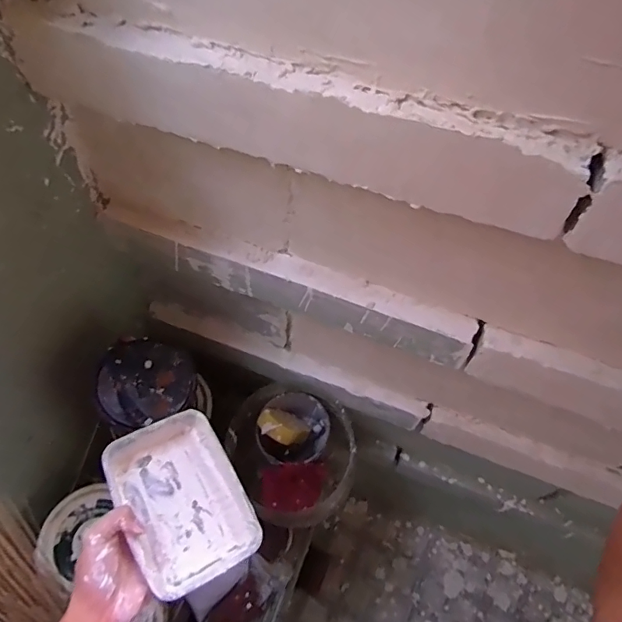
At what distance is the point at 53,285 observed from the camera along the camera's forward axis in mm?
652

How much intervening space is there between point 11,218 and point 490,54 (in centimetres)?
55.0

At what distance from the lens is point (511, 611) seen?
1322 mm

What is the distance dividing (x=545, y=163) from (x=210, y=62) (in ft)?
1.003

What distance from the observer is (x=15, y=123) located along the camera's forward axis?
523 mm

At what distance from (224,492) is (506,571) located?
1.254m

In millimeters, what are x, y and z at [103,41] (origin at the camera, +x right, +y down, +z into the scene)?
(-192, -249, 429)

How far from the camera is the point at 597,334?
57.7 centimetres

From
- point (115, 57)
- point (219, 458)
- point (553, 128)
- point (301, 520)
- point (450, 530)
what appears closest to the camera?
point (553, 128)

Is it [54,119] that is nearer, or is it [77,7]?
[77,7]

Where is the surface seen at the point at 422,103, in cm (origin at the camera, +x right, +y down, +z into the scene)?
(9.8, -18.2, 40.8)

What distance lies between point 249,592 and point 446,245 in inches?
28.03

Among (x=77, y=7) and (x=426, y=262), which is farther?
(x=426, y=262)

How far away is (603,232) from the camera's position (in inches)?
15.77

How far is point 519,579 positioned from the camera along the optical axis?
1.374 m

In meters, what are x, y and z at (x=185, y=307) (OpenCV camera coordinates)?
(-0.245, -0.007, 0.907)

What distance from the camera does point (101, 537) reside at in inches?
16.82

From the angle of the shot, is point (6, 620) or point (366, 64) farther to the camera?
point (6, 620)

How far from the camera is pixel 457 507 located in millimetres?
1467

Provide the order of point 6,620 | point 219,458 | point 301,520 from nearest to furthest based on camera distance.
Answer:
point 219,458 < point 6,620 < point 301,520

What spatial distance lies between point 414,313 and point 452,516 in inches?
43.47

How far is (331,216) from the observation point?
577 mm

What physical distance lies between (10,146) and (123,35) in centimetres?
20.3
